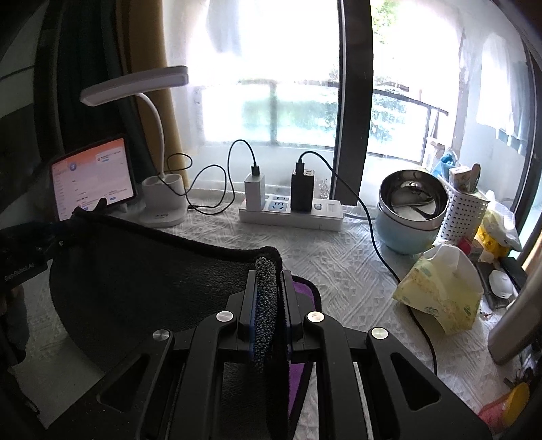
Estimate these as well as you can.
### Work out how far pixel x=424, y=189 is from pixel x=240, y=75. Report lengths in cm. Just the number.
48.0

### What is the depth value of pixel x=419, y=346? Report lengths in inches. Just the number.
6.3

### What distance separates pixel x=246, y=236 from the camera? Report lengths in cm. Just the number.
35.1

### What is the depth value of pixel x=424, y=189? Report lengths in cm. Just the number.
26.9

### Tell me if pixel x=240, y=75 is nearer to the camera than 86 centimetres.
Yes

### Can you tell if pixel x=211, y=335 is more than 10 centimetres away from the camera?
No

